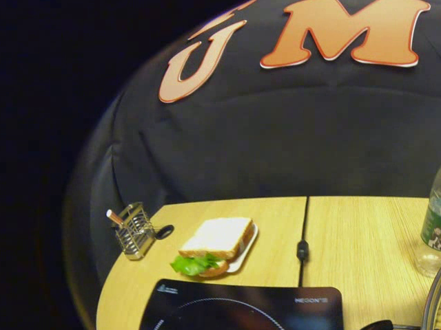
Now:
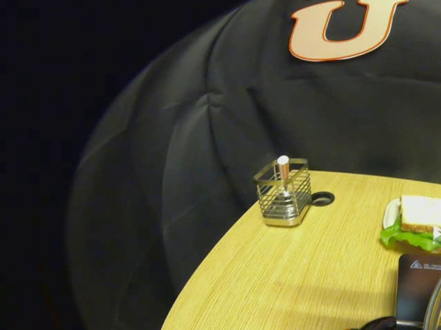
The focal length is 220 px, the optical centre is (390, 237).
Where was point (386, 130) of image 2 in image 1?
[223, 153]
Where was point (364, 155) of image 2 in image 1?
[214, 181]
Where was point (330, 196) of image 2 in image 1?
[171, 228]
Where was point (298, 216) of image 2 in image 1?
[140, 251]
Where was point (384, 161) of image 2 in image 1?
[230, 184]
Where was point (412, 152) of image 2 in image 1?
[250, 170]
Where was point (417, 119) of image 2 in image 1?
[246, 135]
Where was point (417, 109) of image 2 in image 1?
[244, 125]
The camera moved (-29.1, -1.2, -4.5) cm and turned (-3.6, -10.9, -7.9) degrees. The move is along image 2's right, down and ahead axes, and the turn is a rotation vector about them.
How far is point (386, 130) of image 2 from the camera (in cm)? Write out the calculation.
Match in image 1: (223, 153)
Lens distortion: too large to triangulate
Depth by eye ≈ 49.8 cm
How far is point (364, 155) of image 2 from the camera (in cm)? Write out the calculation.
Match in image 1: (214, 181)
Lens distortion: too large to triangulate
Depth by eye ≈ 56.0 cm
